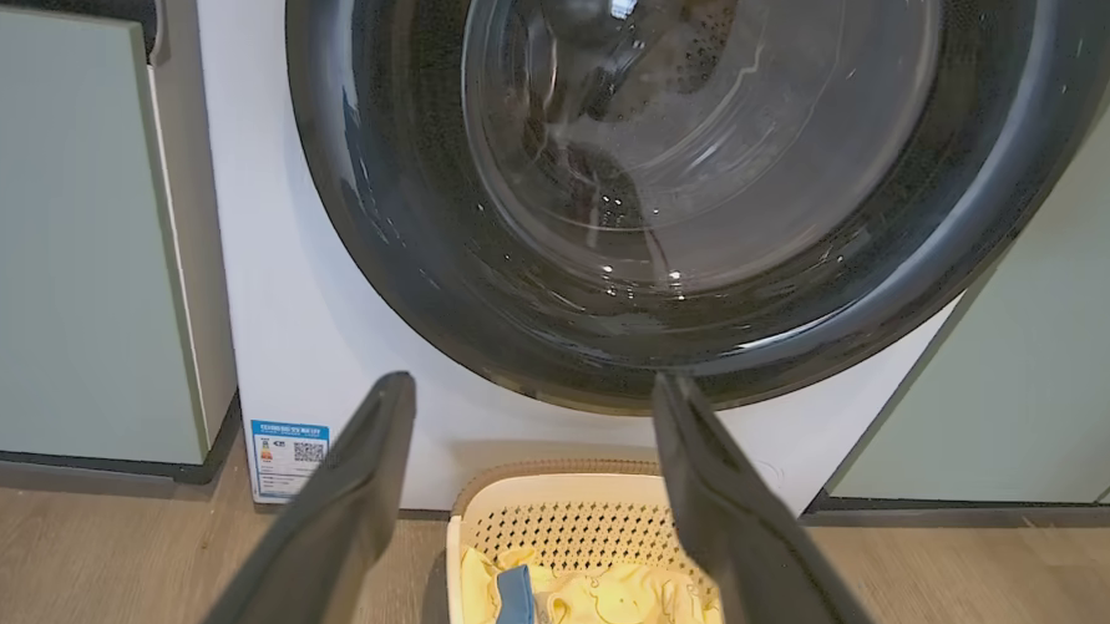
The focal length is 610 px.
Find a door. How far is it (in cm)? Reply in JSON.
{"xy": [391, 179], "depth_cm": 39.2}
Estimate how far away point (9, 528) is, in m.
0.59
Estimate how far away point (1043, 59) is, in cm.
35.5
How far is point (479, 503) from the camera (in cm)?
53.8
